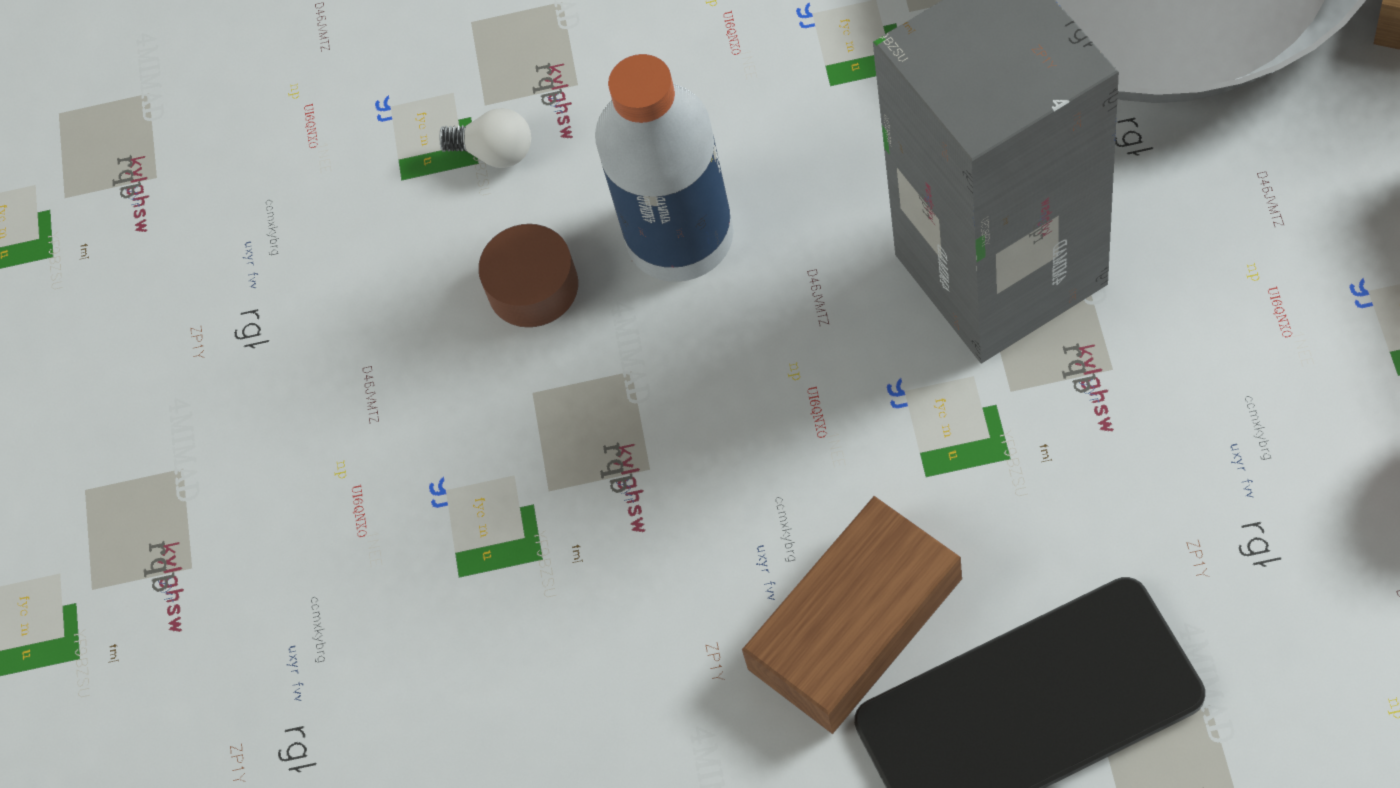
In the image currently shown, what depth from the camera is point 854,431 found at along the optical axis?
4.030 feet

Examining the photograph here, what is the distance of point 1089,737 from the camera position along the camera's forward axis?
1.136 meters

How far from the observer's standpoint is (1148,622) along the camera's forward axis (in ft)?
3.797

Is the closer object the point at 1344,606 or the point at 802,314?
the point at 1344,606

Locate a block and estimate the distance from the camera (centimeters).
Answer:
(853, 614), 115.3 centimeters

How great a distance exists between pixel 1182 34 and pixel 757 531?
353 millimetres

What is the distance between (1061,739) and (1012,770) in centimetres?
2.7

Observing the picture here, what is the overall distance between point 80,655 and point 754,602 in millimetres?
335

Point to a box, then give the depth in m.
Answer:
(998,162), 1.079 m

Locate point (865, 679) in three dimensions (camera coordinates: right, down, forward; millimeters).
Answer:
(77, 132, 1150)

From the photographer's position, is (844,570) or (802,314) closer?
(844,570)

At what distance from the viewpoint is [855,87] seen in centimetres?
131.7

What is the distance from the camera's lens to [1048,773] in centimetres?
113.1

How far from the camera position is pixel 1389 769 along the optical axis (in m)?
1.121

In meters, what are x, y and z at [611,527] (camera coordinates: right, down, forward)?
(-0.044, 0.066, 1.221)

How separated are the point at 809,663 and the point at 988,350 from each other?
191mm

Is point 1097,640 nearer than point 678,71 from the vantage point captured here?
Yes

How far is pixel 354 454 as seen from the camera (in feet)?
4.123

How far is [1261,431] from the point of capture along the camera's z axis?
3.943 feet
